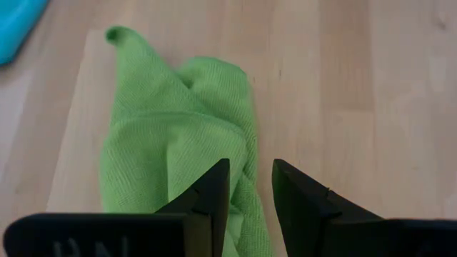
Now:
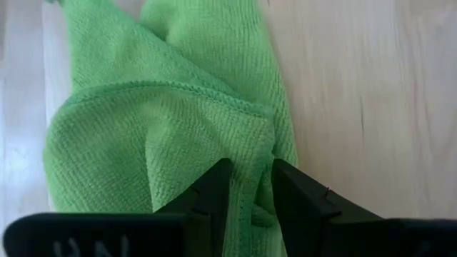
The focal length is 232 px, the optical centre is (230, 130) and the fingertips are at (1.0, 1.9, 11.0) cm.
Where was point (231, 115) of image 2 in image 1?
[227, 136]
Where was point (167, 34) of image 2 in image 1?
[192, 86]
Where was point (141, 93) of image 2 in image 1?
[170, 118]
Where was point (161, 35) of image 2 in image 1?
[187, 85]
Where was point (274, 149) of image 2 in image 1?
[244, 168]
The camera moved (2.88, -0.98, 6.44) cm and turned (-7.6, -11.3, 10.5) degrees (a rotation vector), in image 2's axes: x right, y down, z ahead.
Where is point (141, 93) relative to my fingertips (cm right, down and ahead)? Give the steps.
Match in image 1: (170, 118)
Lens distortion: small
With the camera's turn undone = (170, 118) rotated by (7.6, 11.3, -10.5) degrees = (212, 95)
Parallax in x = 212 - 141 = 71 px
Pixels from centre = 212 - 230 = -18 px
Depth = (focal length × move right - pixels from centre × move ahead) / parallax = (232 × 2.88 - (-18) × 6.44) / 71 = (668.16 - (-115.92)) / 71 = 784.08 / 71 = 11.0 cm
Right of the camera = (x - centre x) × depth / focal length = (141 - 230) × 11.0 / 232 = -4.2 cm
Down from the camera = (y - centre y) × depth / focal length = (93 - 130) × 11.0 / 232 = -1.8 cm
Offset = (right, down, depth) - fingertips = (-4.2, -1.8, 11.0) - (1.0, 1.9, 11.0) = (-5.2, -3.7, 0.0) cm
Between the fingers? no
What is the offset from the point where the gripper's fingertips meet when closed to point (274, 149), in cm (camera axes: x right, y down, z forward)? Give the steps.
Match in image 1: (244, 168)
Lens distortion: small
With the camera's turn undone = (244, 168) rotated by (7.6, 11.3, -10.5) degrees = (295, 130)
Parallax in x = 295 - 274 = 21 px
Pixels from centre = 295 - 230 = 65 px
Depth = (focal length × move right - pixels from centre × move ahead) / parallax = (232 × 2.88 - 65 × 6.44) / 21 = (668.16 - 418.6) / 21 = 249.56 / 21 = 11.9 cm
Right of the camera = (x - centre x) × depth / focal length = (274 - 230) × 11.9 / 232 = 2.3 cm
Down from the camera = (y - centre y) × depth / focal length = (149 - 130) × 11.9 / 232 = 1.0 cm
Offset = (right, down, depth) - fingertips = (2.3, 1.0, 11.9) - (1.0, 1.9, 11.0) = (1.3, -0.9, 0.9) cm
Between the fingers? maybe
